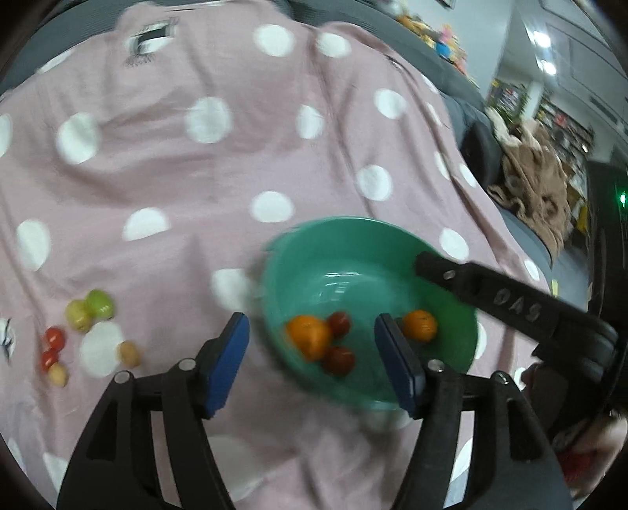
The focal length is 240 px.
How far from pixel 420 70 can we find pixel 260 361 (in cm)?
95.2

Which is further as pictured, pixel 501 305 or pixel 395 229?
pixel 395 229

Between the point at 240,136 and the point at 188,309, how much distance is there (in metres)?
0.263

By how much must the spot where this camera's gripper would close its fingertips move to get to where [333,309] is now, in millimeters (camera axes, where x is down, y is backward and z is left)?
(24, -137, -21)

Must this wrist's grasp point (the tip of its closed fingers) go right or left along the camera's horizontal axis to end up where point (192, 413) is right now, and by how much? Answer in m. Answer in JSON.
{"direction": "left", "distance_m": 0.035}

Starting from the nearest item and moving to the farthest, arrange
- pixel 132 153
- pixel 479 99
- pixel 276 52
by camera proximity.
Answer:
pixel 132 153, pixel 276 52, pixel 479 99

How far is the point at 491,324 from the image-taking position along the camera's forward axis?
299 mm

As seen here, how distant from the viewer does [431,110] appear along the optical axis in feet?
1.480

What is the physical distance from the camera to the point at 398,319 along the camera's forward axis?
0.263 meters

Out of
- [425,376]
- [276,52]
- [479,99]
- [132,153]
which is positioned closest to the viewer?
[425,376]

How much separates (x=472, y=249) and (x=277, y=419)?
43.8 cm

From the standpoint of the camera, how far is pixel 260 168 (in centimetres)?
37.6

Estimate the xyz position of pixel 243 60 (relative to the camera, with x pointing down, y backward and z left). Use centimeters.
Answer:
(-28.6, -25.3, 10.4)

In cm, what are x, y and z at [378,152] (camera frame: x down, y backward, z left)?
(-19.8, -41.9, -12.2)

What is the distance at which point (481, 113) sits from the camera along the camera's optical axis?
868mm

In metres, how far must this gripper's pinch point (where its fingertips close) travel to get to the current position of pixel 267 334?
0.092

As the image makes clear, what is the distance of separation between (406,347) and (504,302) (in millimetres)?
44

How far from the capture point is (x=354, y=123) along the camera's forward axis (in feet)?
1.335

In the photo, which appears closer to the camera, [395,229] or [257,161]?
[395,229]

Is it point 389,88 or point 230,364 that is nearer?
point 230,364

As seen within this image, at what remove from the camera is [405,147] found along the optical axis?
420 millimetres

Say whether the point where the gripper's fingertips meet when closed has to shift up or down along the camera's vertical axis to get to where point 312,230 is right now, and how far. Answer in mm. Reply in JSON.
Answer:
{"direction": "up", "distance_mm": 61}

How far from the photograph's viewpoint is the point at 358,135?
16.25 inches

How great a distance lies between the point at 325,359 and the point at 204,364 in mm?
148

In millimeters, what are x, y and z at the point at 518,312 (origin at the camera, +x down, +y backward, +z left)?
(21, -65, -77)

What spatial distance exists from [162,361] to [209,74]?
1.173 feet

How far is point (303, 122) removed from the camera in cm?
39.2
